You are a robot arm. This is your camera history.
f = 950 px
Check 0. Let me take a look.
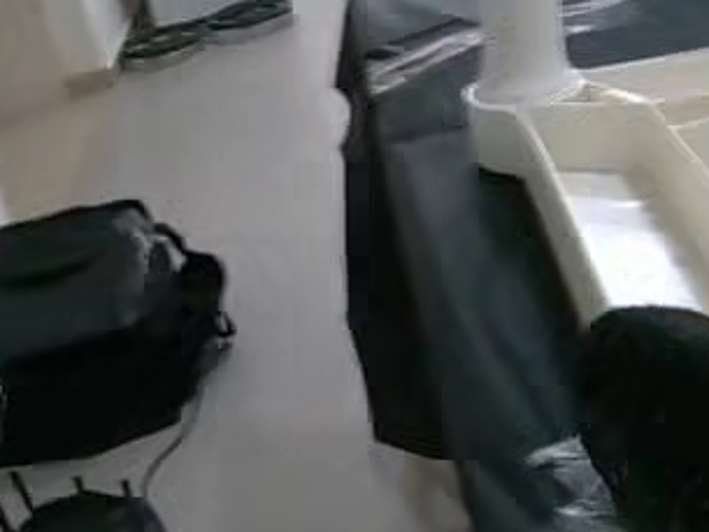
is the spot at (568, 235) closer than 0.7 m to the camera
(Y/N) Y.
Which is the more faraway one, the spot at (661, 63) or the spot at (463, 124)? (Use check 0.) The spot at (463, 124) is further.
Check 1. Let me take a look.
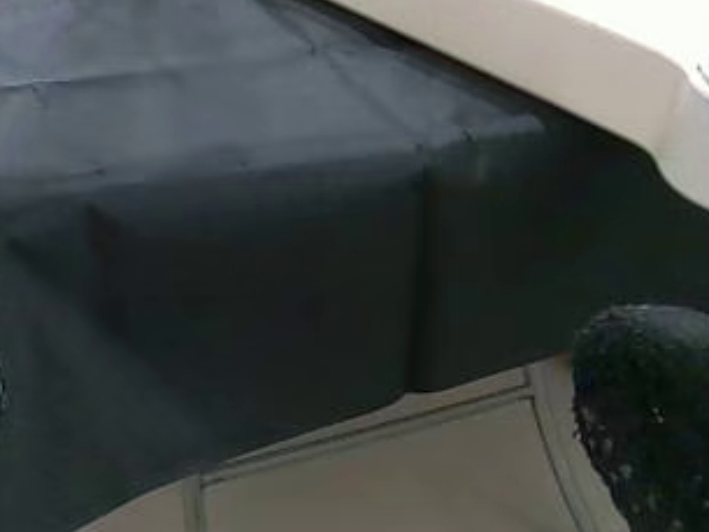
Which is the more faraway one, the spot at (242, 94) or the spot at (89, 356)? The spot at (242, 94) lies farther out.
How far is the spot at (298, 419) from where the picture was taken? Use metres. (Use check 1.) Close to 0.34 m.
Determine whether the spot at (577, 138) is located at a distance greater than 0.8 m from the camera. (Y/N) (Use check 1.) N.
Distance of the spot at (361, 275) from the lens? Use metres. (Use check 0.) Roughly 0.95 m from the viewpoint.
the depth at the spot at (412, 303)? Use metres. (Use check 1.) Maybe 0.34 m.
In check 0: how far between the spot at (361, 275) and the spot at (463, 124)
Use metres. That's roughly 0.43 m.
